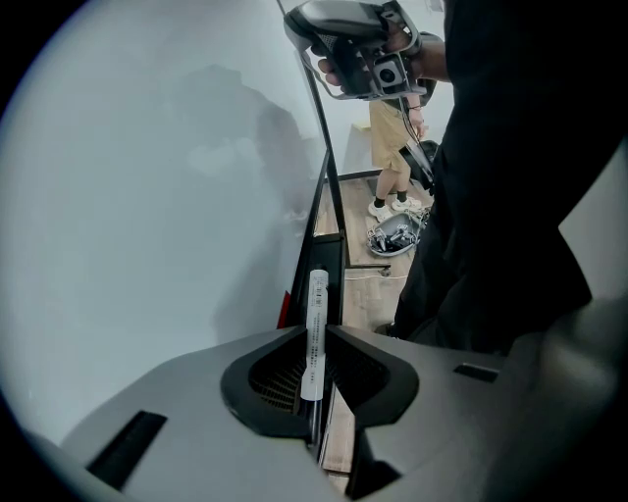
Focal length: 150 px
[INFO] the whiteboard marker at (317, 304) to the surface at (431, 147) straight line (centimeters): 208
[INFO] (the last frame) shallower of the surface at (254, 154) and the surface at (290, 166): surface at (254, 154)
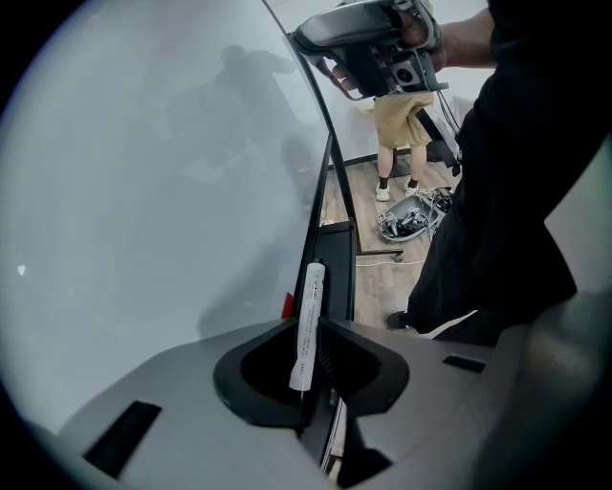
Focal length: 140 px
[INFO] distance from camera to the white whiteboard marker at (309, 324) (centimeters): 11
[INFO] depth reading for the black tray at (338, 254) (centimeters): 14
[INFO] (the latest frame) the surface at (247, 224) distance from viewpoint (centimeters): 9
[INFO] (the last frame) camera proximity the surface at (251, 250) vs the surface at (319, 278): surface at (251, 250)
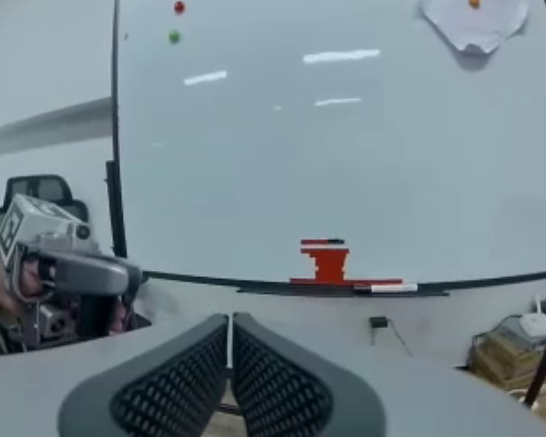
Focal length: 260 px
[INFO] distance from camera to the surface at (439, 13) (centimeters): 47
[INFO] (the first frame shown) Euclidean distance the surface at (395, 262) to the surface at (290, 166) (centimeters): 97
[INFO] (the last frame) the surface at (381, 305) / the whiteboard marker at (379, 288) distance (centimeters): 67
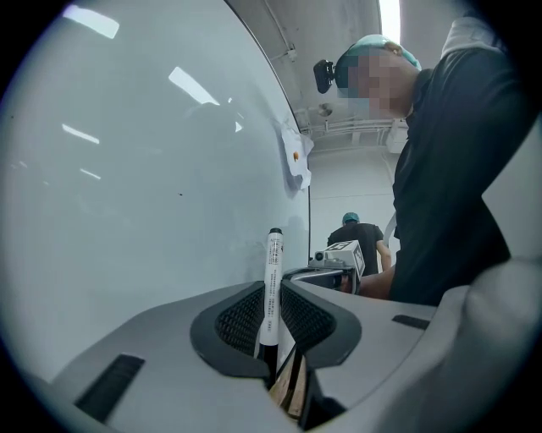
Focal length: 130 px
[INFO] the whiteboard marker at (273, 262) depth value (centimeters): 11
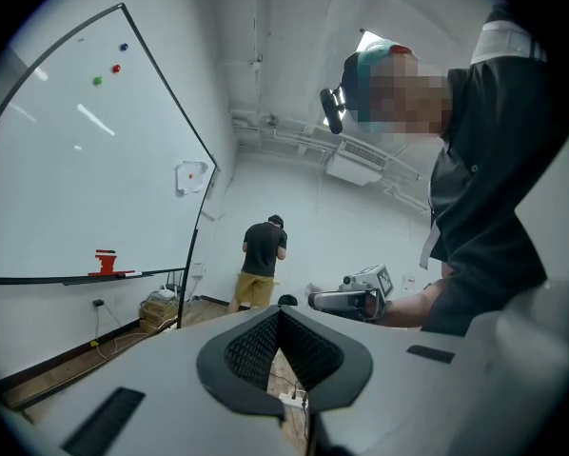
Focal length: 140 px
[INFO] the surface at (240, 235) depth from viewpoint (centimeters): 256
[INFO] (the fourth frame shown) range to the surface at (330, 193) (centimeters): 211
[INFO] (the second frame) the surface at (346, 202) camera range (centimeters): 63
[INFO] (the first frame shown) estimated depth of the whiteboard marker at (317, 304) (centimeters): 11
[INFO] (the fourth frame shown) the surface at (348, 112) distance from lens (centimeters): 150
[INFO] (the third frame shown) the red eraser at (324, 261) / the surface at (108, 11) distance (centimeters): 143
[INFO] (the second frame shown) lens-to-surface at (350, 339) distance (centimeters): 7
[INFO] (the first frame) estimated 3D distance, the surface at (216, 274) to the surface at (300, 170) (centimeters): 18
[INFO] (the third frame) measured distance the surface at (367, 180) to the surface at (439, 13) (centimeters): 43
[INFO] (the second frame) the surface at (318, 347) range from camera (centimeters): 10
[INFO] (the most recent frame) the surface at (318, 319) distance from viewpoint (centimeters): 8
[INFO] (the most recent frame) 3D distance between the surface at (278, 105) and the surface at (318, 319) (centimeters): 264
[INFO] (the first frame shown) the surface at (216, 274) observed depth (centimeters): 7
